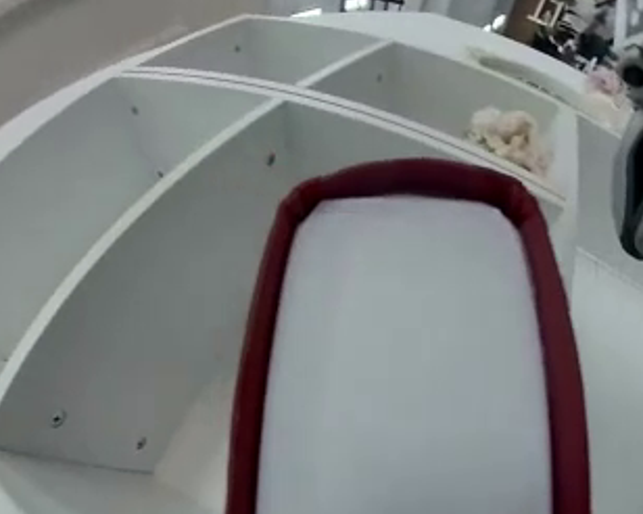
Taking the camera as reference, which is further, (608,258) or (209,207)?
(608,258)

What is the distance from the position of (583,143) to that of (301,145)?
0.457 metres

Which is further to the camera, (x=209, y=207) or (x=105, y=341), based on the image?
(x=209, y=207)

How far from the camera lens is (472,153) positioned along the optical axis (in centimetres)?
29.5

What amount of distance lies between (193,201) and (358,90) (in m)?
0.324

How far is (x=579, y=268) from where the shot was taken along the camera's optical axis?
0.527 m

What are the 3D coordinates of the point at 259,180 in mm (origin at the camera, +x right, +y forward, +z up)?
(-68, 366, 85)

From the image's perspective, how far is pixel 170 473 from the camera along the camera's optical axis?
0.315 metres

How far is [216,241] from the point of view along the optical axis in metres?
0.334

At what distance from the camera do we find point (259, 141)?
1.118ft

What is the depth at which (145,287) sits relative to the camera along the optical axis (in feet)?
0.865

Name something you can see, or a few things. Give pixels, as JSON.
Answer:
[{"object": "book", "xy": [399, 381]}]

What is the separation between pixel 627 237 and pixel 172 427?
469 mm

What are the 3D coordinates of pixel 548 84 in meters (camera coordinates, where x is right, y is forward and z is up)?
(0.902, 1.146, 0.817)

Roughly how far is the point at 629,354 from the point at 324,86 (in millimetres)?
674

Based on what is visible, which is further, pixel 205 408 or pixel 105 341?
pixel 205 408

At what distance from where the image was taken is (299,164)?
40.1 centimetres

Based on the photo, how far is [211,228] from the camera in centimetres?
32.3
